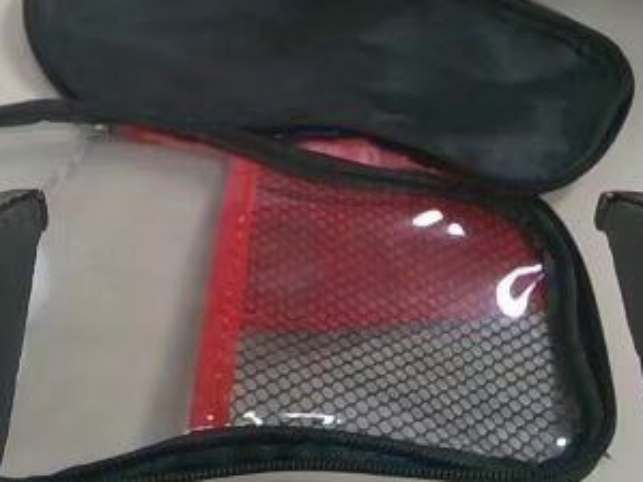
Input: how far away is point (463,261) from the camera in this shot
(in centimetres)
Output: About 28.7 cm
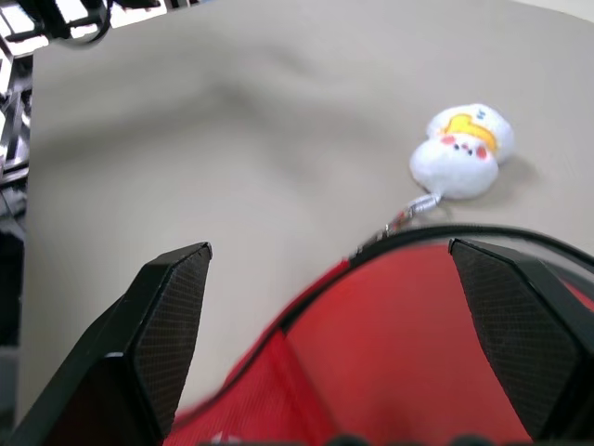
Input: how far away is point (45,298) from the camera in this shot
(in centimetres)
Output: About 22.2 cm
